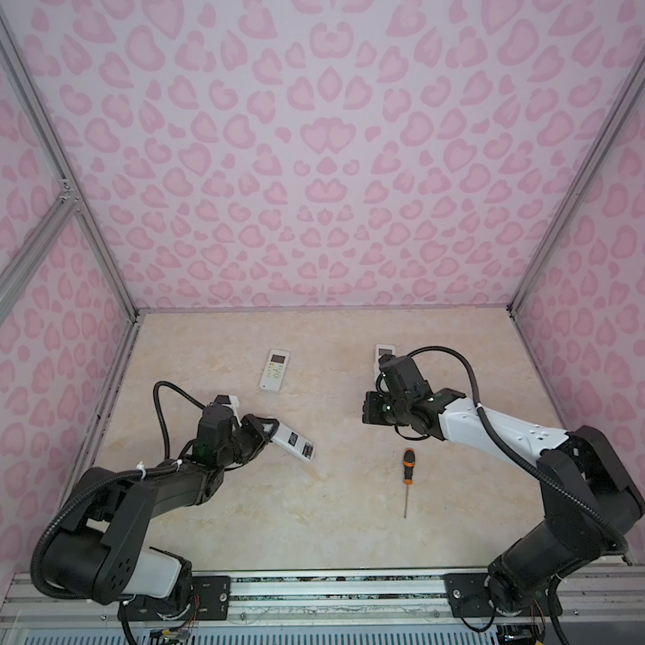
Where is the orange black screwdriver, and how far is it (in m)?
(408, 460), 0.914 m
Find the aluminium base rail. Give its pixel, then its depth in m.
(314, 597), 0.761 m
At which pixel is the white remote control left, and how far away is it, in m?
(275, 368), 1.068 m
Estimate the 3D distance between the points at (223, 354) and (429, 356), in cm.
57.6
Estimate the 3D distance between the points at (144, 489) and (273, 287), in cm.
80.9
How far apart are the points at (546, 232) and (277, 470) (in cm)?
93.0
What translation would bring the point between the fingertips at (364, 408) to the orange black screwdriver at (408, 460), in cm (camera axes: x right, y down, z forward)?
10.0, 11.7, -0.9
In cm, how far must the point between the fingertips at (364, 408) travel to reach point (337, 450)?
11.9
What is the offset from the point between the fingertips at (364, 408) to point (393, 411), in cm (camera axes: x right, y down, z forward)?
3.5, -1.5, -14.0
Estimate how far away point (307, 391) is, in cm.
104.5
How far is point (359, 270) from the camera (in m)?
1.16
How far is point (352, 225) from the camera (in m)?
1.05
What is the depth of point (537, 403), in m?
1.03
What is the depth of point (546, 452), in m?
0.49
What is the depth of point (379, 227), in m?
1.06
